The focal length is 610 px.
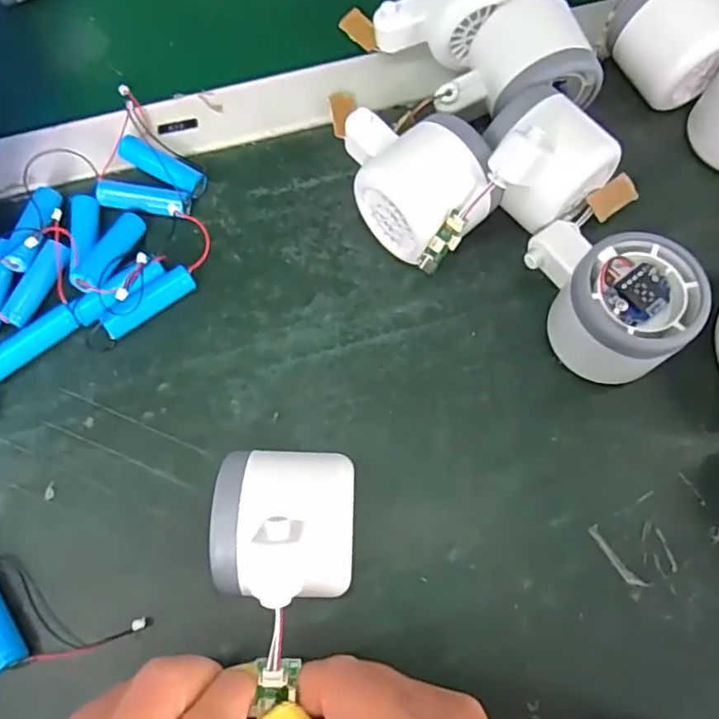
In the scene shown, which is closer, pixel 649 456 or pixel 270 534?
pixel 270 534

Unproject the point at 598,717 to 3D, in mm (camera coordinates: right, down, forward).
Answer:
(101, 152, 258)

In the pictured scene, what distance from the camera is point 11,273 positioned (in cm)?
31.8

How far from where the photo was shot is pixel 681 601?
0.905ft

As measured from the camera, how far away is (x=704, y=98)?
1.153 ft

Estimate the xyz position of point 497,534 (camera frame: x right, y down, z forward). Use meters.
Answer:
(0.065, 0.083, 0.288)

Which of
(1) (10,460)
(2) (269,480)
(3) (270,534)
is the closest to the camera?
(3) (270,534)

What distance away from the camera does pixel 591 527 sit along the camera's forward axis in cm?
28.8

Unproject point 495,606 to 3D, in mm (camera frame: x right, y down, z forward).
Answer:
(62, 112, 277)

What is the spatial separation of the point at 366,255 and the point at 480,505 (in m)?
0.15

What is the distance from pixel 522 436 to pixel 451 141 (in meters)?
0.15

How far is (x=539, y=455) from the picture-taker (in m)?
0.30

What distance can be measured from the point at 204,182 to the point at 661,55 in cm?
25.8

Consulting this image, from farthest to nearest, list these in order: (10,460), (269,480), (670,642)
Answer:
1. (10,460)
2. (670,642)
3. (269,480)

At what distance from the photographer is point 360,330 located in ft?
1.06

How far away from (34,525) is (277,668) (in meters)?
0.15

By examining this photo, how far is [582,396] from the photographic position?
12.32 inches

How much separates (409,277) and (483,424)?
89mm

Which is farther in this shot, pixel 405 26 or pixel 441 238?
pixel 405 26

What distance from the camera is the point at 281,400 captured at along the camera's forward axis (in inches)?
12.19

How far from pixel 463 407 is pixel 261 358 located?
10.6cm

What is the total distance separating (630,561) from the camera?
283mm

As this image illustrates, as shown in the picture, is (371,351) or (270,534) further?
(371,351)
